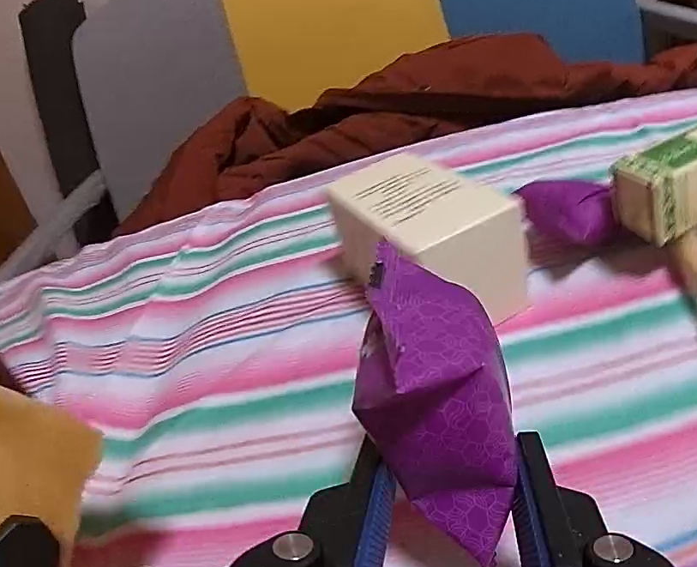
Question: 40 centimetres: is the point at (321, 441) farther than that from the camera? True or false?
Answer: false

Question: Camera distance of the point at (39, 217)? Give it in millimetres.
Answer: I'd estimate 1444 millimetres.

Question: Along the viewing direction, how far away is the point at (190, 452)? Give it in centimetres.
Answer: Looks like 21.5 centimetres.

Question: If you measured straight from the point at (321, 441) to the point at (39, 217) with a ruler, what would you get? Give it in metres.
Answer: Approximately 1.602 metres.

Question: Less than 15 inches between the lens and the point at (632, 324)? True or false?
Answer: true

